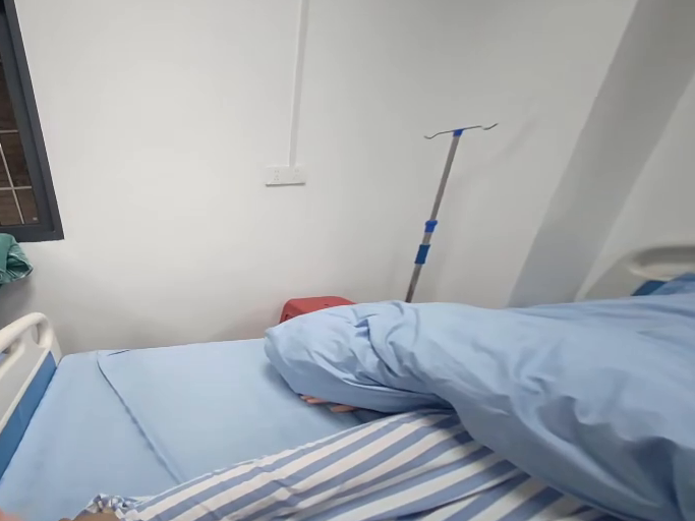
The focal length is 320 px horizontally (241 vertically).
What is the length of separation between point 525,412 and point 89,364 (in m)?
0.92

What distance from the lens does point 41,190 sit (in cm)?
92.3

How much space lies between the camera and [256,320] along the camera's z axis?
5.459 ft

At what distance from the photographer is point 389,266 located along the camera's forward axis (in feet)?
6.00

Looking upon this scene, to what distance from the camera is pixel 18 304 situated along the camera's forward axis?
95.5 centimetres

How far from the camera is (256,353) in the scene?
1.01 meters

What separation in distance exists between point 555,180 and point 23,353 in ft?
6.05

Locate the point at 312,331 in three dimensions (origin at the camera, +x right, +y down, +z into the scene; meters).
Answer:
(-0.057, 0.207, 0.773)

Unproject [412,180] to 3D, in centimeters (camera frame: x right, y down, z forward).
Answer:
(21.3, -40.8, 166.4)

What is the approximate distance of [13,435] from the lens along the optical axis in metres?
0.36

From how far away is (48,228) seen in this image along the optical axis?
3.230ft

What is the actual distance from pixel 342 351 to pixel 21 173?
209.6 cm

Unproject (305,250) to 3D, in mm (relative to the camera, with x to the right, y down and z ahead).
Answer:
(-177, -75, 1788)

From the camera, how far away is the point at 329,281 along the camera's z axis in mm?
1844

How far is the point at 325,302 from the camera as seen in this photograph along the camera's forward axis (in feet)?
5.20
